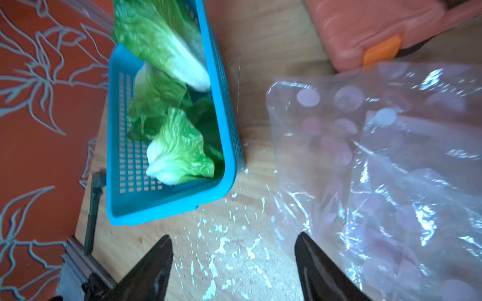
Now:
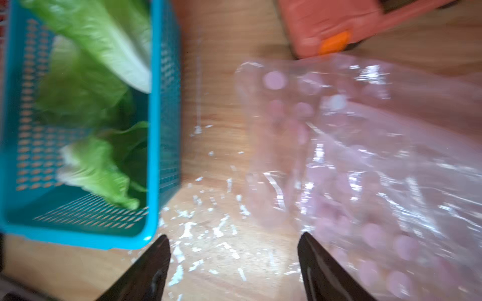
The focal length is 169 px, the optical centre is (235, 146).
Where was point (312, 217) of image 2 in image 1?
[361, 254]
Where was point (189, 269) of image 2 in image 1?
[221, 287]
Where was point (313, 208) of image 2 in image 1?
[361, 242]
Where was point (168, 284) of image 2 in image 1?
[202, 297]
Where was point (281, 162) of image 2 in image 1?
[319, 184]
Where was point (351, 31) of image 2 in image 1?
[400, 35]
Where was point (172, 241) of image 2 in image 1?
[207, 254]
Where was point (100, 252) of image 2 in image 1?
hidden
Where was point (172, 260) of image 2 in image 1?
[206, 274]
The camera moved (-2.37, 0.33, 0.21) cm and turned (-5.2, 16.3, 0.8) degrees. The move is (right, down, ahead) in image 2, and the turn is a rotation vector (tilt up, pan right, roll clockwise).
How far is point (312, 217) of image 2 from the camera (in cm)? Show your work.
In image 1: (361, 254)
Lens distortion: small, but non-square pixels can throw off triangulation
Estimated depth: about 23.9 cm
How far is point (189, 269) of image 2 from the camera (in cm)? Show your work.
In image 1: (221, 287)
Lens distortion: small, but non-square pixels can throw off triangulation
Estimated depth: about 27.8 cm
